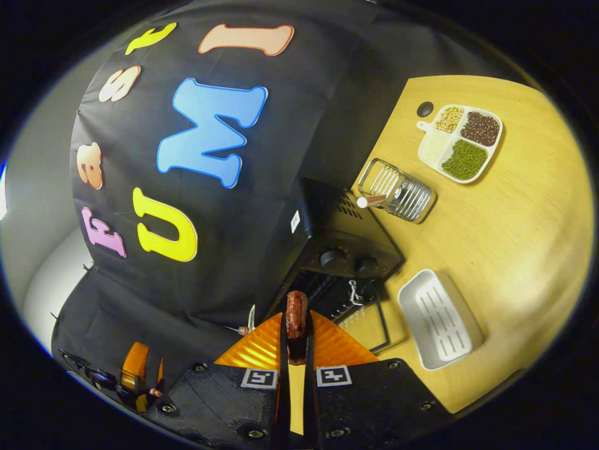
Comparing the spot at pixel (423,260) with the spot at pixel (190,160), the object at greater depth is the spot at pixel (190,160).
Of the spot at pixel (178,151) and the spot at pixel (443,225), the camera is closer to the spot at pixel (443,225).
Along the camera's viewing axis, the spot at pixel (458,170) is 9.0in out.
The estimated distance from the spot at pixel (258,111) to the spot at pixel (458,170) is 19.5in.
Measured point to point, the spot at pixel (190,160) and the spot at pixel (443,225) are 26.0in apart.
